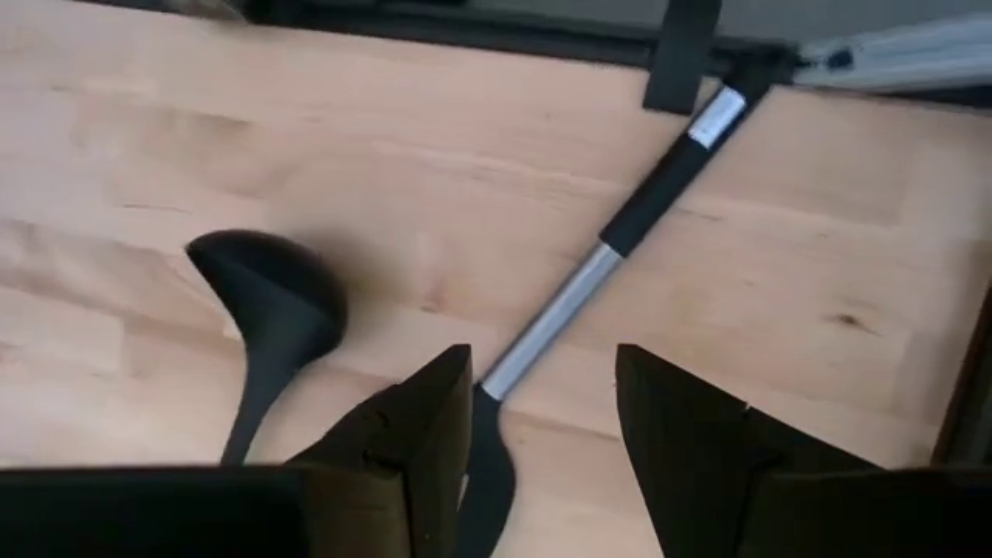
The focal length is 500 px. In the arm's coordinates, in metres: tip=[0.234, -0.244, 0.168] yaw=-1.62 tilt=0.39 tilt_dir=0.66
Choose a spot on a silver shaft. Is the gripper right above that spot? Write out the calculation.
Silver shaft: pixel (594, 272)
Spot straight below the gripper: (602, 300)
Error right in the picture ~ -0.003 m
Error up in the picture ~ 0.017 m
Picture right, in the arm's axes = (cos(yaw), sin(yaw)) = (cos(-1.62), sin(-1.62)) = (-0.049, -0.999)
Picture up, in the arm's axes = (-sin(yaw), cos(yaw)) = (0.999, -0.049)
Move = error right * picture right + error up * picture up = -0.003 * (-0.049, -0.999) + 0.017 * (0.999, -0.049) = (0.017, 0.002) m
New position = tip + move = (0.234, -0.244) + (0.017, 0.002) = (0.251, -0.242) m
Length of the move = sqrt(0.017**2 + 0.002**2) = 0.017 m
Lined up (within 0.02 m)? 0.017 < 0.02, so yes
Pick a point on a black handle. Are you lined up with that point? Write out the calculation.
Black handle: pixel (746, 86)
Spot straight below the gripper: (602, 300)
Error right in the picture ~ 0.070 m
Error up in the picture ~ 0.109 m
Picture right, in the arm's axes = (cos(yaw), sin(yaw)) = (cos(-1.62), sin(-1.62)) = (-0.049, -0.999)
Picture up, in the arm's axes = (-sin(yaw), cos(yaw)) = (0.999, -0.049)
Move = error right * picture right + error up * picture up = 0.070 * (-0.049, -0.999) + 0.109 * (0.999, -0.049) = (0.105, -0.075) m
New position = tip + move = (0.234, -0.244) + (0.105, -0.075) = (0.339, -0.319) m
Length of the move = sqrt(0.105**2 + (-0.075)**2) = 0.129 m
Lined up (within 0.02 m)? 0.129 >= 0.02, so no
